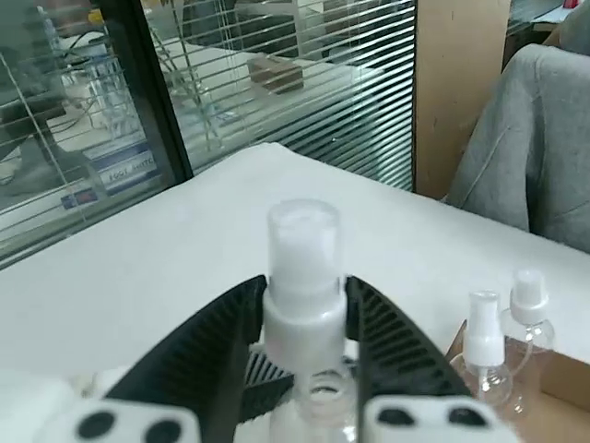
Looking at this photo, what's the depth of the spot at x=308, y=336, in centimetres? 12
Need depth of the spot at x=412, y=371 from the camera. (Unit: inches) 3
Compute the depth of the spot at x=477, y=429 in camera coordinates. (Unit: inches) 3
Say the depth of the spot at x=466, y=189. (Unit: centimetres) 54
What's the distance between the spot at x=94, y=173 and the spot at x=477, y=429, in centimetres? 76
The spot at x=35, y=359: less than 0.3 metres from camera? nope
